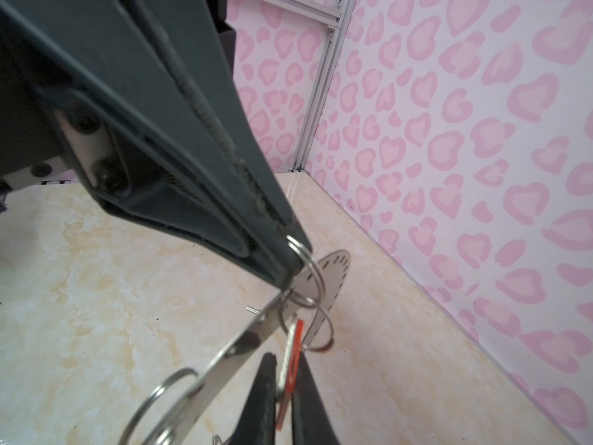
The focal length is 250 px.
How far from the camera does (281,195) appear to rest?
63 millimetres

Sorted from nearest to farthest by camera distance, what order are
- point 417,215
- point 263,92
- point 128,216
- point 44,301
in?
point 128,216, point 44,301, point 417,215, point 263,92

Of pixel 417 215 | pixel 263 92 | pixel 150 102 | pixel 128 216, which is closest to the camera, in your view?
pixel 150 102

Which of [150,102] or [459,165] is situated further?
[459,165]

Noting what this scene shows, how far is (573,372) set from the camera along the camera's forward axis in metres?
0.41

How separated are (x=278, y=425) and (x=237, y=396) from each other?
0.27 m

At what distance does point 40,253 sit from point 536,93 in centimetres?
81.0

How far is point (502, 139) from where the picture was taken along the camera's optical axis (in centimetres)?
45.1

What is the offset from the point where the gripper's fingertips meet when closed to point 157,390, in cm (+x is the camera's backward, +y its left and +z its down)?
(-18.5, 15.5, 13.1)

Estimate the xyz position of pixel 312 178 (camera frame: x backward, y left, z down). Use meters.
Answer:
(-0.853, -0.054, -0.140)

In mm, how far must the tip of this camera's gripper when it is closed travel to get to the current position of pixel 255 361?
288

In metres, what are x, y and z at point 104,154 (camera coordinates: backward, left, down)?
(-0.074, 0.059, -0.020)

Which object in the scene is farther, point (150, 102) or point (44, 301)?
point (44, 301)

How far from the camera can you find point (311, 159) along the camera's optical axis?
0.85 metres

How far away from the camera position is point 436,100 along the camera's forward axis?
526mm

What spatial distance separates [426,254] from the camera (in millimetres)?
577

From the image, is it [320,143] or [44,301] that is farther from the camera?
[320,143]

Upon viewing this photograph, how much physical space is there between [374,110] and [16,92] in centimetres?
68.1

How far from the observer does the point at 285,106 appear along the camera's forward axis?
75.5cm

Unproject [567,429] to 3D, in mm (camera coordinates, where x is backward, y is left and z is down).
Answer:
(-423, -434, 311)

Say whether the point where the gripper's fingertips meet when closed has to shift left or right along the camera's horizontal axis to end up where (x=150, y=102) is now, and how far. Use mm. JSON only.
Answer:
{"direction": "left", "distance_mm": 25}

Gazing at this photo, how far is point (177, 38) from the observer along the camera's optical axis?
59mm

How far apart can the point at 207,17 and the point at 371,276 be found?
535mm

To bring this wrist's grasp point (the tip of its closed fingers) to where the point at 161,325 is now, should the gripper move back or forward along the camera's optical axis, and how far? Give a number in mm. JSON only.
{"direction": "forward", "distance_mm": 249}

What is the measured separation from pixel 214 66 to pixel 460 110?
1.868ft

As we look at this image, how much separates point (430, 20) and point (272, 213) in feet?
2.15

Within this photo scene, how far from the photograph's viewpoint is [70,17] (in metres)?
0.05
